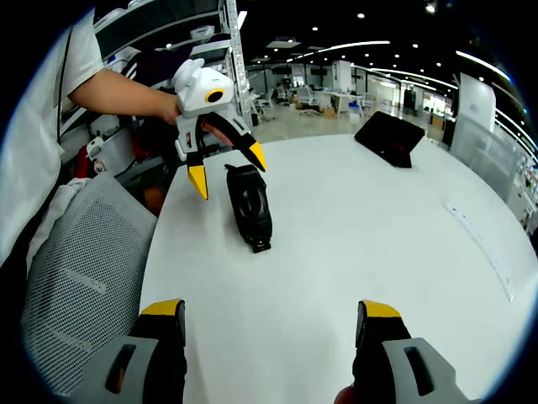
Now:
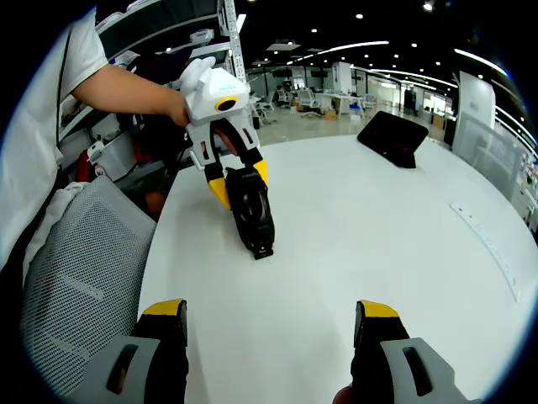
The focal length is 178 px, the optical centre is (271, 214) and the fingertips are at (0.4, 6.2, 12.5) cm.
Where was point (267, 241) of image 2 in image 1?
[265, 235]
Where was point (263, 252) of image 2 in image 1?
[261, 246]
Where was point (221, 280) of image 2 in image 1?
[220, 274]
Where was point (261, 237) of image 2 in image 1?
[259, 232]
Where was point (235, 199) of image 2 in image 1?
[236, 196]
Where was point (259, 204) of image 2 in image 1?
[258, 200]
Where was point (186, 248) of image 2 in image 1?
[186, 244]
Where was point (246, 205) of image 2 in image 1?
[246, 201]
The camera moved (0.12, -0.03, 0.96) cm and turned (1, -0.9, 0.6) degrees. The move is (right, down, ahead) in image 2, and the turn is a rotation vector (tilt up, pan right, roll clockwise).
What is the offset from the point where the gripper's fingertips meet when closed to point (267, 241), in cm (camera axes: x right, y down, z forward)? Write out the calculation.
Same point in image 1: (265, 235)
Lens distortion: small
Without the rotation = (265, 235) rotated by (-1, 0.9, -0.6) degrees = (268, 238)
Parallax in y = 238 - 241 = -3 px, too small to triangulate
Estimated depth ≈ 21.0 cm
Right of the camera = (x - centre x) * depth / focal length = (267 - 271) * 21.0 / 178 = -0.5 cm
Down from the camera = (y - centre y) * depth / focal length = (241 - 214) * 21.0 / 178 = 3.2 cm
Offset = (right, down, depth) - fingertips = (-0.5, 3.2, 21.0) - (0.4, 6.2, 12.5) = (-0.9, -3.0, 8.5) cm
Is that point where the fingertips would close? no
